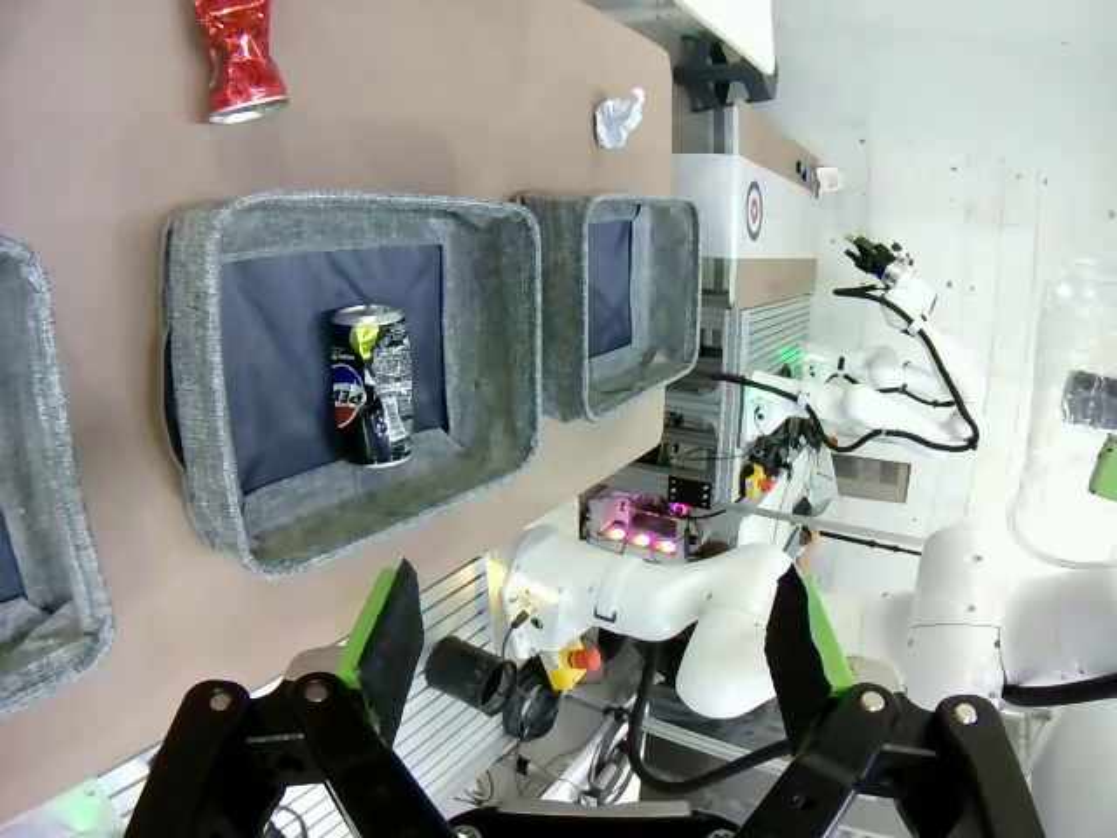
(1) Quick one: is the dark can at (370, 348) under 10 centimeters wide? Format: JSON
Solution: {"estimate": true}
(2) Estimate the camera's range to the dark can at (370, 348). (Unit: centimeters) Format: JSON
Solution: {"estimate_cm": 42.3}
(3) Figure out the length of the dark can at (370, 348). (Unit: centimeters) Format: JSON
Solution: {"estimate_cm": 11.4}
